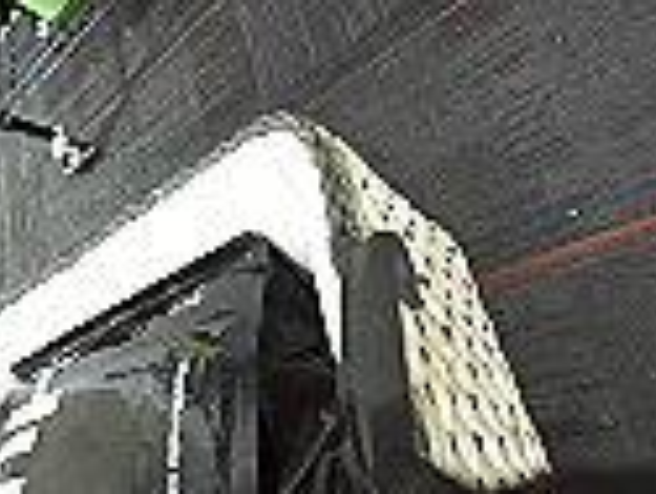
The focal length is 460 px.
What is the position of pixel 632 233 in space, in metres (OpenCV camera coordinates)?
(0.289, -0.012, 0.463)

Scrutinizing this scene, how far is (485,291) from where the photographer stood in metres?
0.525

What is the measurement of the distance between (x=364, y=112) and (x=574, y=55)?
0.803 feet

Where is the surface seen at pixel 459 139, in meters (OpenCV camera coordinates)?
(0.154, -0.128, 0.561)

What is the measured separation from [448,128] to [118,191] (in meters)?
0.672

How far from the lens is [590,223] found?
1.581ft

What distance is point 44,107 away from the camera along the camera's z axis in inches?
43.98

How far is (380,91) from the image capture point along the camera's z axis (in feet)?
2.050

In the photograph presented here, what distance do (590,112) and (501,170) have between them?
0.323ft

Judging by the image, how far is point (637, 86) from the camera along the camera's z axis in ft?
1.562

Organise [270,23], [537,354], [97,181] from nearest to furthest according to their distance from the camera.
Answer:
[537,354] < [270,23] < [97,181]

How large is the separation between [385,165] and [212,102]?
1.208 ft

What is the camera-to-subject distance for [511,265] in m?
0.515

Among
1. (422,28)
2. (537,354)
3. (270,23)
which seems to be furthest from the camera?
(270,23)

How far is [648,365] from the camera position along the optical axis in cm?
44.4

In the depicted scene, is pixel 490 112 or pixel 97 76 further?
pixel 97 76

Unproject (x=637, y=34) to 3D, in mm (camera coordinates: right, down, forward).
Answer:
(304, -210, 481)

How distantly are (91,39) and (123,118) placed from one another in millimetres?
270

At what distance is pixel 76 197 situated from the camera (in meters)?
0.993

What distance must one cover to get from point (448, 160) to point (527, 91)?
0.354 feet

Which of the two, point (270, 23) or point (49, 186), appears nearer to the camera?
point (270, 23)

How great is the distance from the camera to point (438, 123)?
577 millimetres

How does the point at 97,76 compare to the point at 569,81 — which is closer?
the point at 569,81
